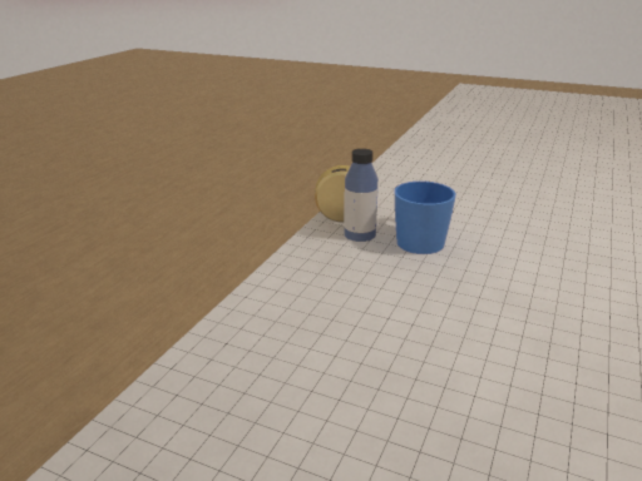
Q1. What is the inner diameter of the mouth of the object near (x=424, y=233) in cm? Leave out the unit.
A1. 8

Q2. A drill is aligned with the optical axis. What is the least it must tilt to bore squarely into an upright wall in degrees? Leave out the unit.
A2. 28

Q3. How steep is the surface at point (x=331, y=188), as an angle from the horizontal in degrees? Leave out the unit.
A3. 90

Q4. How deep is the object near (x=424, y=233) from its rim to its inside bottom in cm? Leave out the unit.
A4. 8

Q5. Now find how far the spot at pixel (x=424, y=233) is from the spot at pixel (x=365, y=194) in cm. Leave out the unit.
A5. 10

